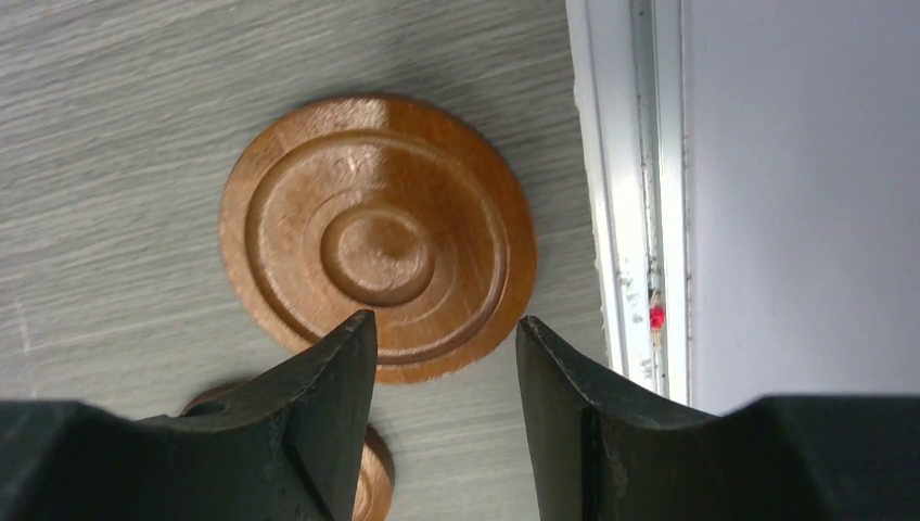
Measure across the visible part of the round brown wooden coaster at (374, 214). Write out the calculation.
True size ~ 10.8 cm
Edge pixels: (227, 182), (532, 286)
Size in the image = sqrt((532 - 227)**2 + (286 - 182)**2) = 322 px
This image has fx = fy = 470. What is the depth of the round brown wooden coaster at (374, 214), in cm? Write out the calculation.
Depth = focal length * true size / size in the image = 470 * 10.8 / 322 = 15.8 cm
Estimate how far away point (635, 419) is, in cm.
6.8
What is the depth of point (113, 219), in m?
0.171
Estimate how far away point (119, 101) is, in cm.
15.1
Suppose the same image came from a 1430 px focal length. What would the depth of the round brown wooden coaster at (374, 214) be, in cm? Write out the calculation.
Depth = focal length * true size / size in the image = 1430 * 10.8 / 322 = 48.0 cm
